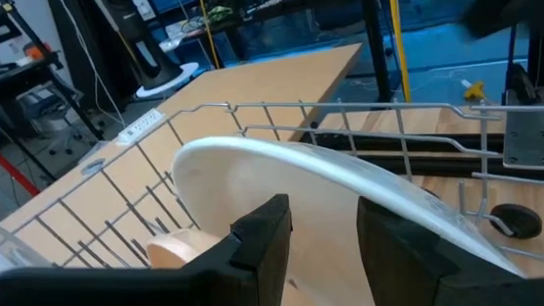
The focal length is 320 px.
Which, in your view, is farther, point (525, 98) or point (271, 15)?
point (271, 15)

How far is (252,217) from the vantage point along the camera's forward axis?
86mm

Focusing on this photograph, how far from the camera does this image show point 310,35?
109.44 inches

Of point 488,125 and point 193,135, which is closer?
point 488,125

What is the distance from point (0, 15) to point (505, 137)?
3400mm

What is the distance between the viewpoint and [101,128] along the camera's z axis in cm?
349.6

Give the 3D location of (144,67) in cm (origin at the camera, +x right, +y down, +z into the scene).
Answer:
(-71.4, -48.1, 181.2)

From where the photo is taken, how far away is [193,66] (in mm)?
1934

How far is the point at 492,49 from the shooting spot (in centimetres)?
209.6

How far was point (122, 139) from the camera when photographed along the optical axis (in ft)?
3.462

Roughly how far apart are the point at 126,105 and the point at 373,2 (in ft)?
9.772

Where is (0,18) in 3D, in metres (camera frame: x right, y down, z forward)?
(-2.125, -1.056, 2.575)

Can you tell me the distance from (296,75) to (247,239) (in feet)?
3.070

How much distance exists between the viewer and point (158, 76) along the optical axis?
1797mm

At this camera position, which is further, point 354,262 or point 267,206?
point 354,262

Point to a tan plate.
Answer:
(170, 246)

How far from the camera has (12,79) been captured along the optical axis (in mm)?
2550

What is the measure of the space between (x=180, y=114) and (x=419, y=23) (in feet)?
7.440
